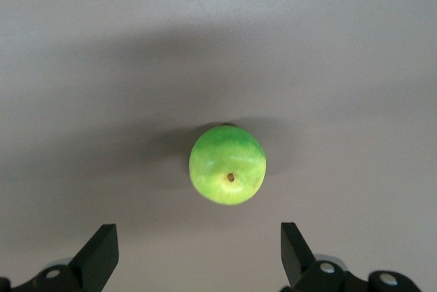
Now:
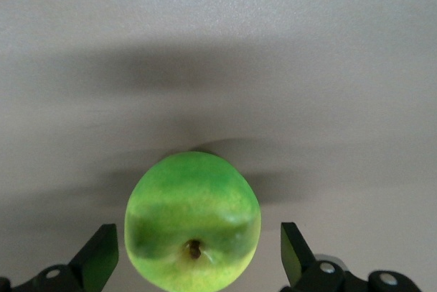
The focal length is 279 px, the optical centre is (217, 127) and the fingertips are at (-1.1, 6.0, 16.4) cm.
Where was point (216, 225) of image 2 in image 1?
[242, 162]
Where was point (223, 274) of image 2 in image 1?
[246, 190]
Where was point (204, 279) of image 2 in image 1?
[236, 193]
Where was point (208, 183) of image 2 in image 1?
[238, 140]
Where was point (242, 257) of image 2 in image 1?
[256, 181]
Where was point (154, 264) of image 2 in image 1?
[210, 184]
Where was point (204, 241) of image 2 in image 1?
[236, 172]
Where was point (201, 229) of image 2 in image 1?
[234, 164]
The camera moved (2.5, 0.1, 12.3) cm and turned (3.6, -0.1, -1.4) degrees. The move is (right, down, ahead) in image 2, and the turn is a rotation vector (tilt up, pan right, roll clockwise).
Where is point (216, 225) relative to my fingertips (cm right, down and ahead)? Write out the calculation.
Match in image 1: (242, 162)
Lens distortion: small
Corrected for the turn = (242, 162) rotated by (-3.6, 0.1, 1.4) degrees = (242, 181)
Parallax in y = 181 - 225 = -44 px
Pixels from centre = 181 - 127 = 54 px
Depth = (focal length * move down - pixels from centre * move ahead) / parallax = (279 * 0.1 - 54 * 12.3) / (-44) = (27.9 - 664.2) / (-44) = -636.3 / (-44) = 14.5 cm
Right of the camera = (x - centre x) * depth / focal length = (216 - 217) * 14.5 / 279 = -0.1 cm
Down from the camera = (y - centre y) * depth / focal length = (225 - 127) * 14.5 / 279 = 5.1 cm
From the fingertips = (right, down, depth) - fingertips = (-0.1, 5.1, 14.5) - (-1.1, 6.0, 16.4) = (1.0, -0.9, -1.9) cm
Is that point where the fingertips would close? maybe
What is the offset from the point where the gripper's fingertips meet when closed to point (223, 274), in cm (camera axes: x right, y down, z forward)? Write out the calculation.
Match in image 1: (246, 190)
Lens distortion: small
Corrected for the turn = (246, 190) rotated by (-3.6, 0.1, 1.4) degrees = (245, 209)
Parallax in y = 209 - 274 = -65 px
Pixels from centre = 209 - 127 = 82 px
Depth = (focal length * move down - pixels from centre * move ahead) / parallax = (279 * 0.1 - 82 * 12.3) / (-65) = (27.9 - 1008.6) / (-65) = -980.7 / (-65) = 15.1 cm
Right of the camera = (x - centre x) * depth / focal length = (223 - 217) * 15.1 / 279 = 0.3 cm
Down from the camera = (y - centre y) * depth / focal length = (274 - 127) * 15.1 / 279 = 8.0 cm
From the fingertips = (right, down, depth) - fingertips = (0.3, 8.0, 15.1) - (-1.1, 6.0, 16.4) = (1.4, 2.0, -1.3) cm
Is that point where the fingertips would close? no
